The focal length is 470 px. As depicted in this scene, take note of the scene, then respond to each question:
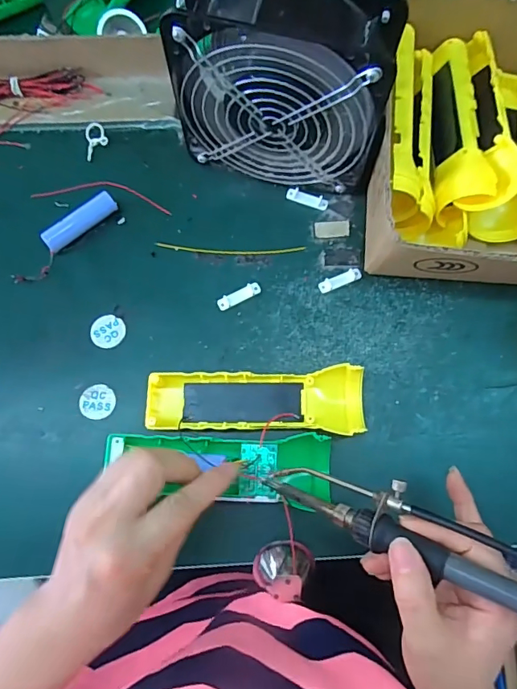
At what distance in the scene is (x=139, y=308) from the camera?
1.289ft

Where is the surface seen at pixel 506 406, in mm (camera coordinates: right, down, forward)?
(198, 50, 369)

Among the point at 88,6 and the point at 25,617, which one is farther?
the point at 88,6

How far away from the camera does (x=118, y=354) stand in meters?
0.382

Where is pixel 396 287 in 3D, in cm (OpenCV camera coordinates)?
(11.8, -4.9, 39.3)

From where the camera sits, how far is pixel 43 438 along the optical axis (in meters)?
0.366

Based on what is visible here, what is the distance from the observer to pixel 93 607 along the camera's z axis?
9.35 inches

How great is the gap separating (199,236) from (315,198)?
10.8cm

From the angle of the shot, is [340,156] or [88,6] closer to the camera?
[340,156]

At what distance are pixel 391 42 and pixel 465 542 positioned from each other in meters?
0.313

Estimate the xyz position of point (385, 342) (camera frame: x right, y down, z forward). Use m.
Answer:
(0.105, -0.002, 0.381)

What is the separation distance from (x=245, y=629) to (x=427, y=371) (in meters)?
0.226

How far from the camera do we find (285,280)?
395mm

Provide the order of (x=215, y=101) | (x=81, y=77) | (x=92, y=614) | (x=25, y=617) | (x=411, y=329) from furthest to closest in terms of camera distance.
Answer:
(x=81, y=77) → (x=411, y=329) → (x=215, y=101) → (x=25, y=617) → (x=92, y=614)

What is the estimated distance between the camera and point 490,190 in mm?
338

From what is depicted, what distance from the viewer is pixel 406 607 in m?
0.238

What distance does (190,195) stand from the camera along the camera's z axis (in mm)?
417

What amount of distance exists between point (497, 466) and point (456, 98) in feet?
0.974

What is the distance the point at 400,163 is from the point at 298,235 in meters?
0.102

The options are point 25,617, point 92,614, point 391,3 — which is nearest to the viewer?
point 92,614

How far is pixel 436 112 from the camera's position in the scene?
0.387 meters

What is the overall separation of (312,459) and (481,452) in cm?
13.4
